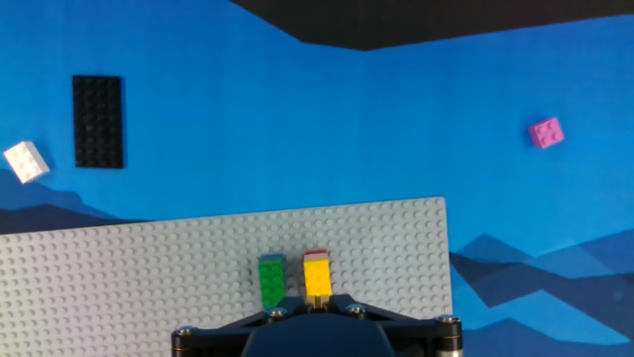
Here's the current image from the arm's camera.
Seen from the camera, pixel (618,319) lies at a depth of 33 centimetres.
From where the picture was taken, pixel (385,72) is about 31 centimetres away.
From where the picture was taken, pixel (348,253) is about 32 centimetres away.
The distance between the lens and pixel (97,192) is 32 centimetres.
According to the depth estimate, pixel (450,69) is 31 centimetres from the camera.
